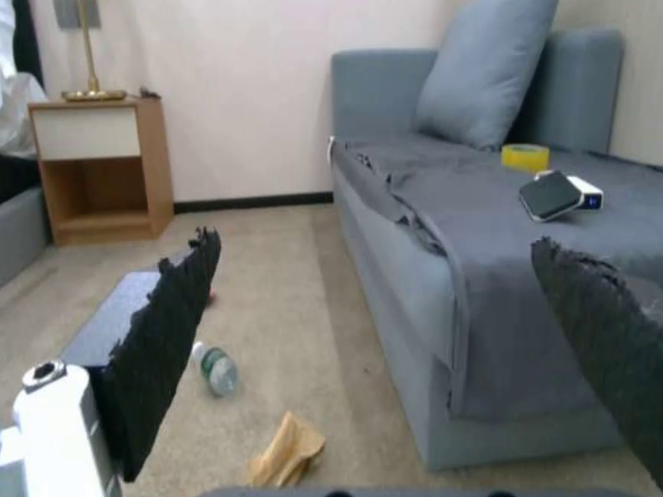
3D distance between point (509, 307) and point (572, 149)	33.7 inches
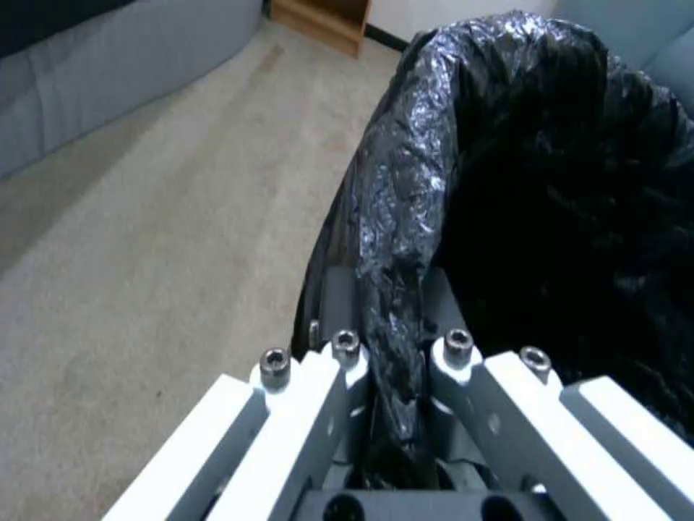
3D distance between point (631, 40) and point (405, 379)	79.6 inches
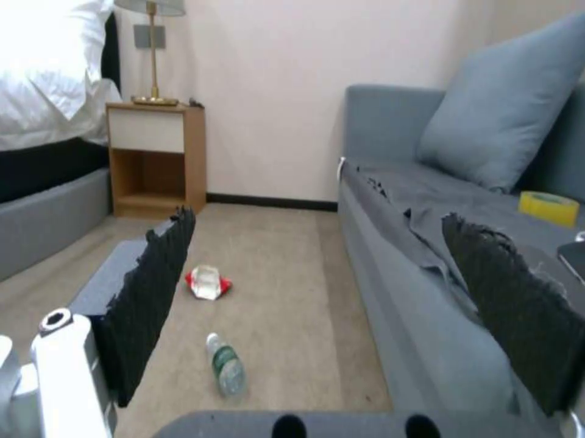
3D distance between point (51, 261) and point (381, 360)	47.6 inches
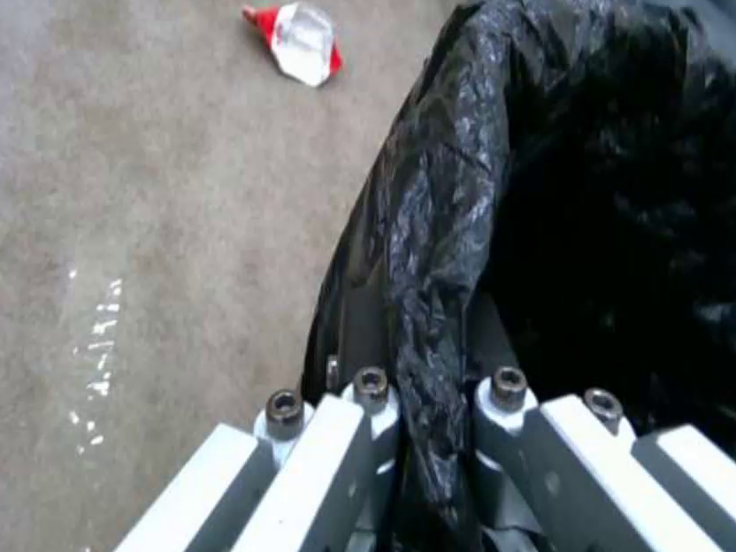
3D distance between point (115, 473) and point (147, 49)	16.7 inches
